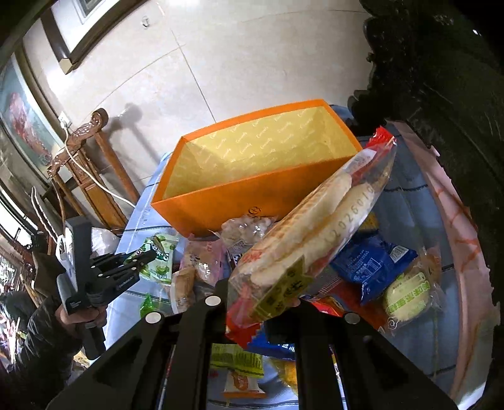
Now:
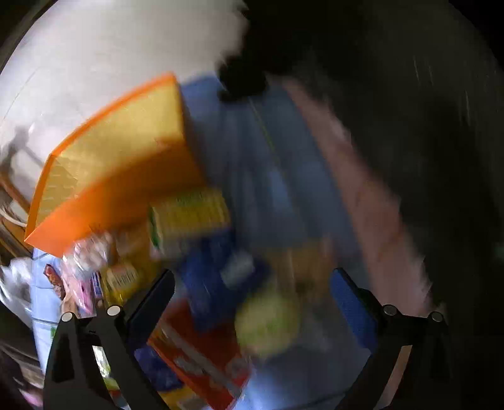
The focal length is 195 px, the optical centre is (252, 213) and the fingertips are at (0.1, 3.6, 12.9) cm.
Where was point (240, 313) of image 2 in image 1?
[392, 287]
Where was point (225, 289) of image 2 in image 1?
[391, 263]
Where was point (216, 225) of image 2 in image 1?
[369, 225]
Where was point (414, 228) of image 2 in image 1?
[484, 250]
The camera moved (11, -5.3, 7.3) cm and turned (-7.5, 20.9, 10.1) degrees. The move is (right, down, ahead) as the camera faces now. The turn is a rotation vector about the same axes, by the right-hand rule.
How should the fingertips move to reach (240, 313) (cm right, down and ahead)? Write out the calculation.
In image 1: (392, 287)
Lens distortion: large, but it has little effect on this depth
With the camera's turn undone = (392, 287) rotated by (7.5, -20.9, -10.1) degrees = (307, 234)
Disparity in y = 234 - 313 = -79 px
Pixels from centre = 234 - 213 = 21 px
Depth = (focal length × move down - pixels from centre × move ahead) / disparity = (195 × (-5.3) - 21 × 7.3) / (-79) = (-1033.5 - 153.3) / (-79) = -1186.8 / (-79) = 15.0 cm
Right of the camera ≈ -1.0 cm
Down from the camera ≈ 8.6 cm
Offset = (right, down, depth) - fingertips = (-1.0, 8.6, 15.0) - (0.1, 3.6, 12.9) = (-1.1, 5.0, 2.1) cm
Would closing now pinch that exact spot? no
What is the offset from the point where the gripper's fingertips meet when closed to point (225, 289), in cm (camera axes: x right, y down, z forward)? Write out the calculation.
In image 1: (391, 263)
Lens distortion: too large to triangulate
Depth ≈ 14.9 cm
Right of the camera ≈ -2.2 cm
Down from the camera ≈ 6.2 cm
Offset = (right, down, depth) - fingertips = (-2.2, 6.2, 14.9) - (0.1, 3.6, 12.9) = (-2.3, 2.6, 2.0) cm
Would closing now pinch that exact spot? no
